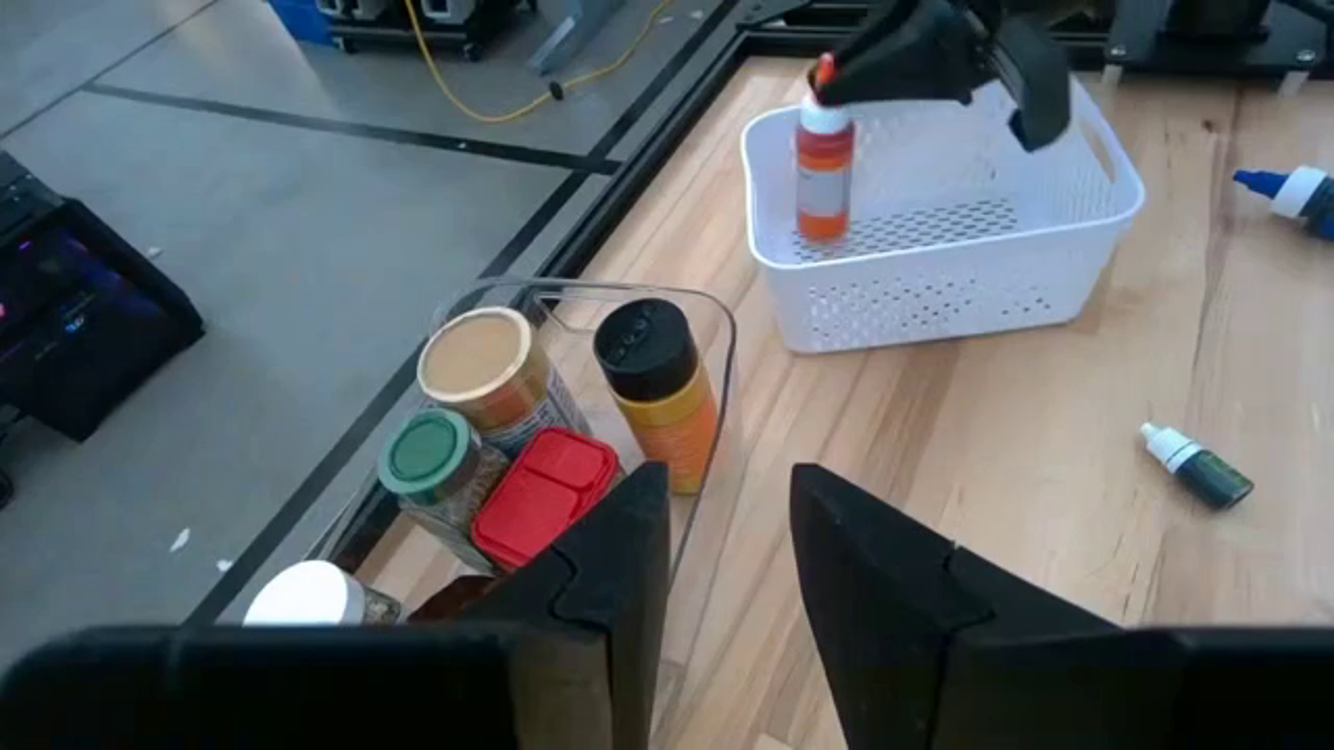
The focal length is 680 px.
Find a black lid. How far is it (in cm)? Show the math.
Location: (647, 353)
Endpoints: (629, 302), (661, 397)
Apparent size = √((661 − 629)² + (397 − 302)²) = 100 px
Physical size ≈ 4.7 cm
Distance = focal length × physical size / apparent size = 680 × 4.7 / 100 = 32.0 cm
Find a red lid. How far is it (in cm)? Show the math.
Location: (553, 486)
Endpoints: (484, 550), (594, 440)
Apparent size = √((594 − 484)² + (550 − 440)²) = 156 px
Physical size ≈ 6.8 cm
Distance = focal length × physical size / apparent size = 680 × 6.8 / 156 = 29.6 cm
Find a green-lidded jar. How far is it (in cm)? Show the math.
Location: (442, 469)
Endpoints: (423, 526), (495, 450)
Apparent size = √((495 − 423)² + (526 − 450)²) = 105 px
Physical size ≈ 4.5 cm
Distance = focal length × physical size / apparent size = 680 × 4.5 / 105 = 29.1 cm
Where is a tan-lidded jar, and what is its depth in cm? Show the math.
Location: (488, 376)
Endpoints: (455, 320), (526, 443)
Apparent size = √((526 − 455)² + (443 − 320)²) = 142 px
Physical size ≈ 7.1 cm
Distance = focal length × physical size / apparent size = 680 × 7.1 / 142 = 34.0 cm
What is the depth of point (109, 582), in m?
1.526
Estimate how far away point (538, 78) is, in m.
2.516
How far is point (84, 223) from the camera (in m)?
1.755
